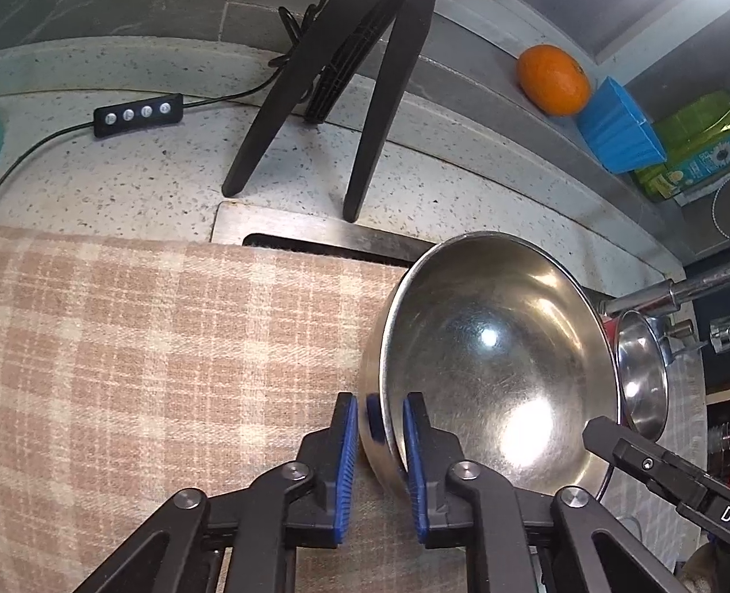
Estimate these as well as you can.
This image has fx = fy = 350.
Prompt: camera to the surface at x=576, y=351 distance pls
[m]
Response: 0.172 meters

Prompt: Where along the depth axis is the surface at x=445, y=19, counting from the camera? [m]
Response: 0.264 meters

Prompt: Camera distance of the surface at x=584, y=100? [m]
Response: 0.241 meters

